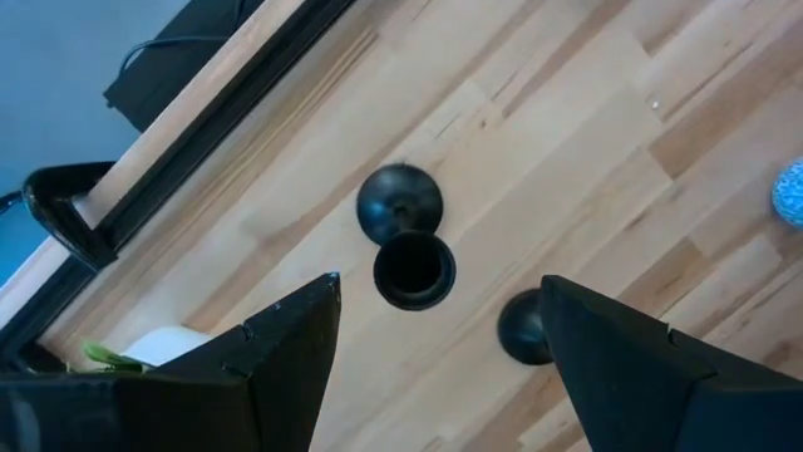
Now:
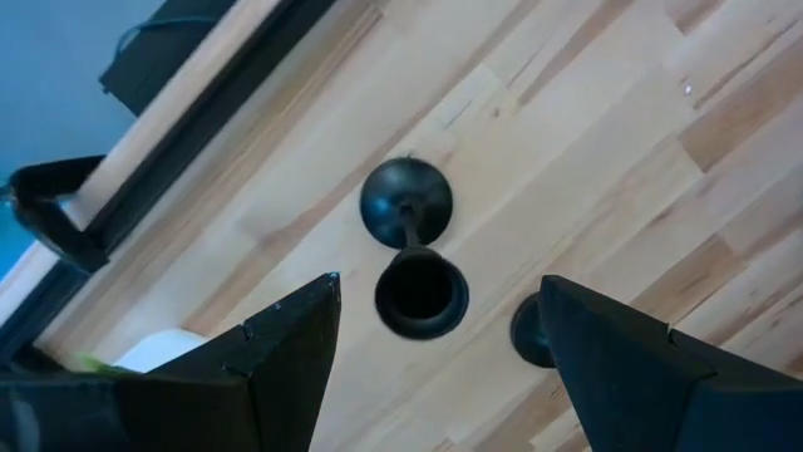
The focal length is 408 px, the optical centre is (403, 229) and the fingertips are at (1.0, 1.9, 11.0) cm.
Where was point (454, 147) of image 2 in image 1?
[444, 155]
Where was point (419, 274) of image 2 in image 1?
[414, 251]
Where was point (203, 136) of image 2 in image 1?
[210, 143]
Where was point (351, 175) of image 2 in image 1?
[348, 180]
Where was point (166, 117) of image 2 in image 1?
[176, 124]
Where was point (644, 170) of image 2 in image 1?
[618, 177]
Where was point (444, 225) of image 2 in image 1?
[435, 226]
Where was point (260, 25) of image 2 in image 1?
[265, 45]
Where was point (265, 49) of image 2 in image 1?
[269, 66]
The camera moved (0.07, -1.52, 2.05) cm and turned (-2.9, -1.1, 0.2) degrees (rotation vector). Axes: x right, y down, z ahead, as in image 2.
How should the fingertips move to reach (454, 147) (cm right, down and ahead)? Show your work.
Match in image 1: (444, 155)
Lens distortion: small
With the camera's turn undone = (444, 155) rotated by (2.9, 1.1, -0.2) degrees = (452, 133)
Shift in y = 133 − 147 = -14 px
Pixels from centre = 133 − 229 = -96 px
Depth = (focal length × move down − pixels from centre × move ahead) / shift = (408 × (-1.52) − (-96) × 2.05) / (-14) = (-620.16 − (-196.8)) / (-14) = -423.36 / (-14) = 30.2 cm
Right of the camera = (x − centre x) × depth / focal length = (454 − 403) × 30.2 / 408 = 3.8 cm
Down from the camera = (y − centre y) × depth / focal length = (147 − 229) × 30.2 / 408 = -6.1 cm
Offset = (right, down, depth) − fingertips = (3.8, -6.1, 30.2) − (1.0, 1.9, 11.0) = (2.8, -8.0, 19.2) cm
If I closed now, would that point be between the fingertips? no
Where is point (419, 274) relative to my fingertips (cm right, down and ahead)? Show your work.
Match in image 1: (414, 251)
Lens distortion: small
With the camera's turn undone = (414, 251) rotated by (2.9, 1.1, -0.2) degrees = (422, 230)
Shift in y = 230 − 274 = -44 px
Pixels from centre = 230 − 229 = 1 px
Depth = (focal length × move down − pixels from centre × move ahead) / shift = (408 × (-1.52) − 1 × 2.05) / (-44) = (-620.16 − 2.05) / (-44) = -622.21 / (-44) = 14.1 cm
Right of the camera = (x − centre x) × depth / focal length = (419 − 403) × 14.1 / 408 = 0.6 cm
Down from the camera = (y − centre y) × depth / focal length = (274 − 229) × 14.1 / 408 = 1.6 cm
Offset = (right, down, depth) − fingertips = (0.6, 1.6, 14.1) − (1.0, 1.9, 11.0) = (-0.4, -0.3, 3.1) cm
If I closed now, would that point be between the fingertips? no
